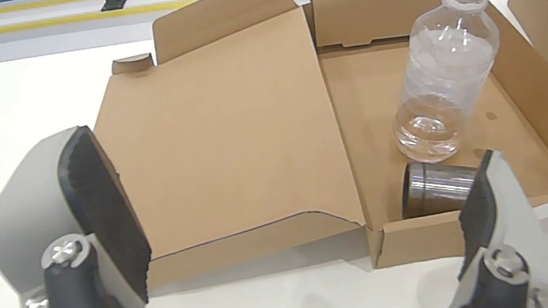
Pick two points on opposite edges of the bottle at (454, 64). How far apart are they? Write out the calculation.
Actual span: about 6.1 cm
Edges: (409, 51), (488, 74)
Apparent span = sqrt((488 - 409)^2 + (74 - 51)^2) = 82 px
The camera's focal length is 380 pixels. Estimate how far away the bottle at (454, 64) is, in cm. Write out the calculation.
Depth = focal length * actual span / apparent span = 380 * 6.1 / 82 = 28.3 cm
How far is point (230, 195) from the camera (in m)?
0.318
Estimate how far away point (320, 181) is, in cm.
29.8
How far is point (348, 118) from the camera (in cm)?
41.9
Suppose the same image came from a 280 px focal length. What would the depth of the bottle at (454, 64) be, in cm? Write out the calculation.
Depth = focal length * actual span / apparent span = 280 * 6.1 / 82 = 20.8 cm
